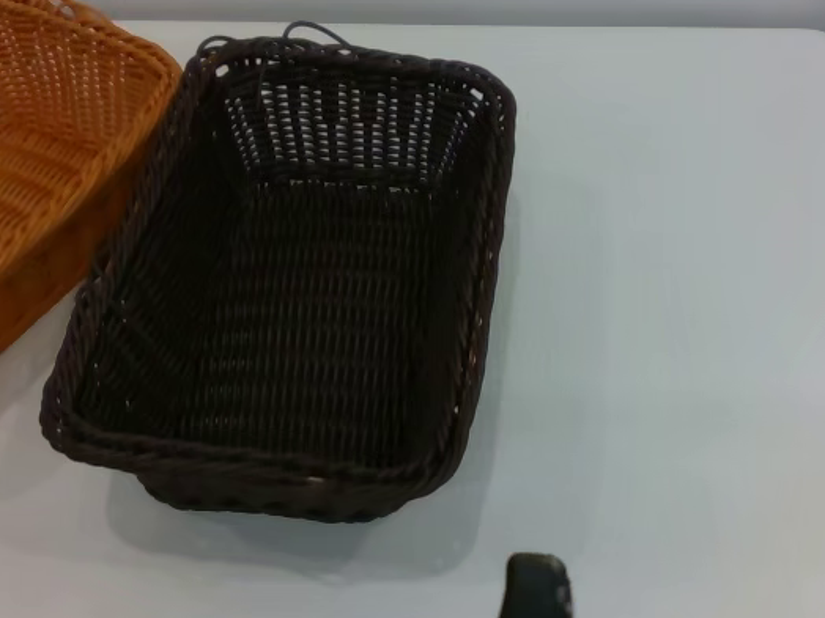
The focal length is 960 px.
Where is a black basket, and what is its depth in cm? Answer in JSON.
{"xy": [304, 274], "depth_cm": 60.8}
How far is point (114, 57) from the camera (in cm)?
64.1
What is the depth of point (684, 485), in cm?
52.9
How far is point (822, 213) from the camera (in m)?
0.647
